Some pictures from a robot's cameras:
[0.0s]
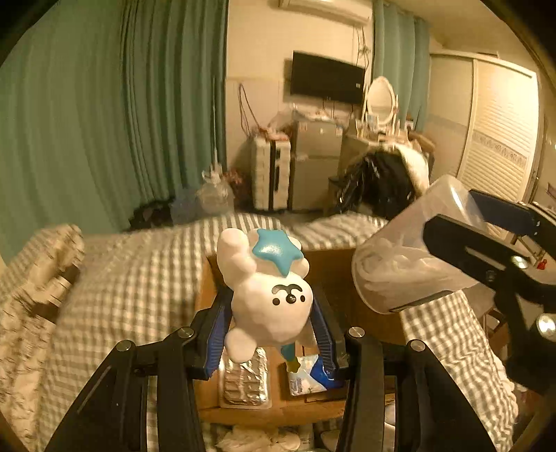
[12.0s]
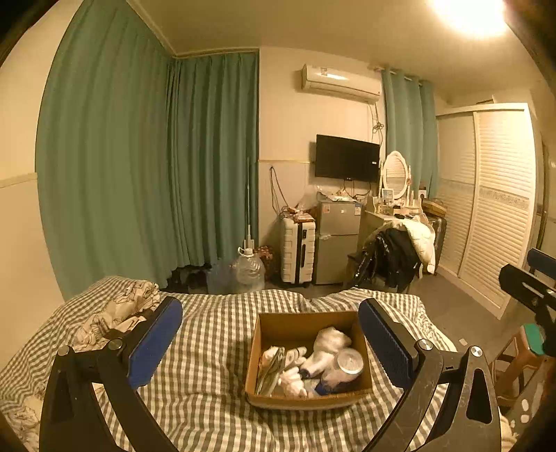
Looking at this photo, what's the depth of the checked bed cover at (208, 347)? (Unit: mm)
415 mm
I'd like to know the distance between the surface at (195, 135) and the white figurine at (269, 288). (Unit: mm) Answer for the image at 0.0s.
2035 mm
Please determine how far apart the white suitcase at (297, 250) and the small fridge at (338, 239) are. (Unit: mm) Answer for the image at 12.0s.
408 mm
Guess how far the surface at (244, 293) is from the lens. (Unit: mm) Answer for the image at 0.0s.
89 mm
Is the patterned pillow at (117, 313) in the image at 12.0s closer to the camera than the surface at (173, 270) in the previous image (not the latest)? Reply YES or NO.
NO
